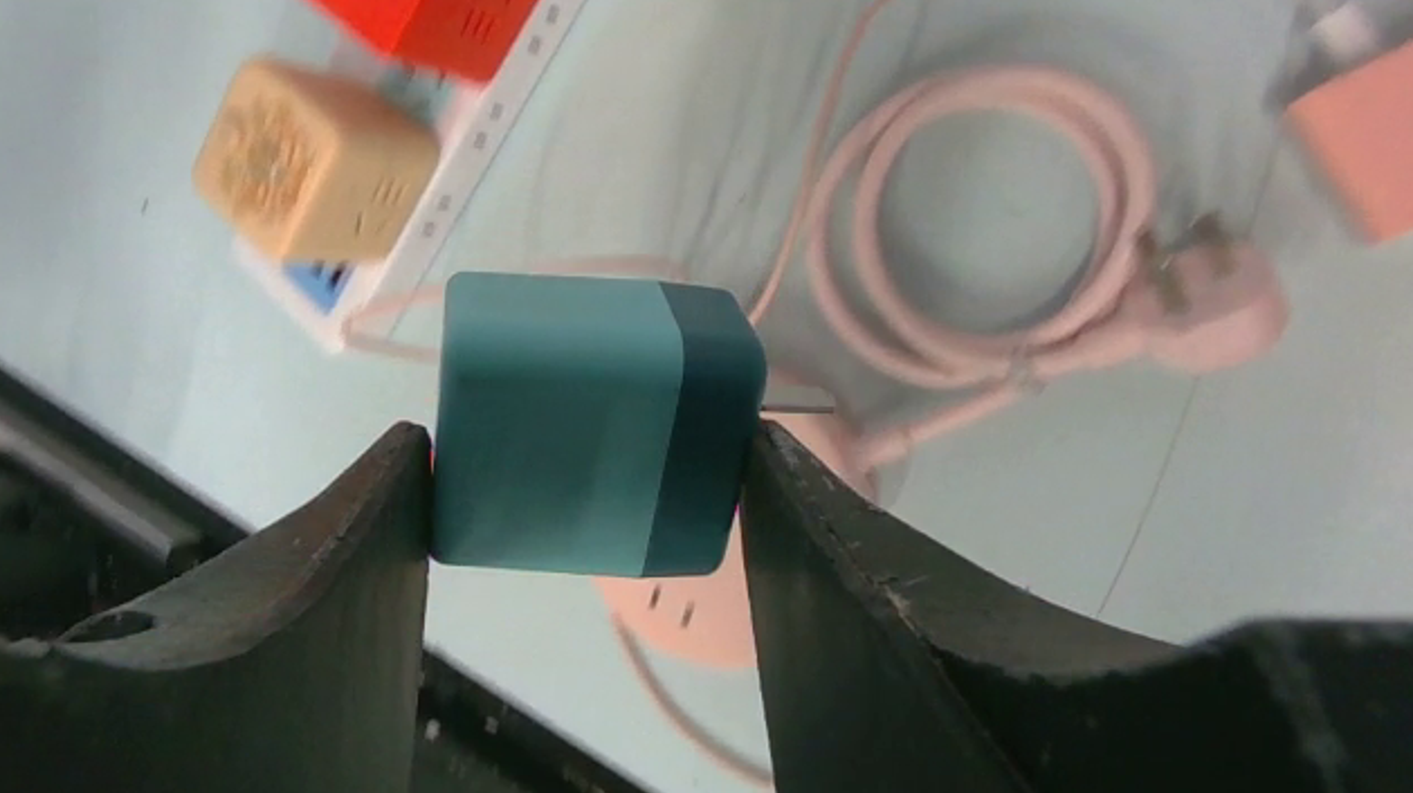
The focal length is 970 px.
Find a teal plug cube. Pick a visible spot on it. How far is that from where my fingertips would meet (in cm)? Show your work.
Where the fingertips would meet: pixel (591, 441), depth ≈ 14.9 cm
Teal plug cube: pixel (603, 371), depth ≈ 12.6 cm
Forward = object depth - fingertip depth = 12.6 - 14.9 = -2.3 cm
Right of the fingertips ≈ 0.2 cm
Down from the fingertips ≈ -1.2 cm
Total distance = sqrt(forward^2 + right^2 + down^2) = sqrt((-2.3)^2 + 0.2^2 + (-1.2)^2) = 2.6 cm
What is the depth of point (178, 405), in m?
0.484
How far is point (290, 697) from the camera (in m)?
0.070
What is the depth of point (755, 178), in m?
0.340
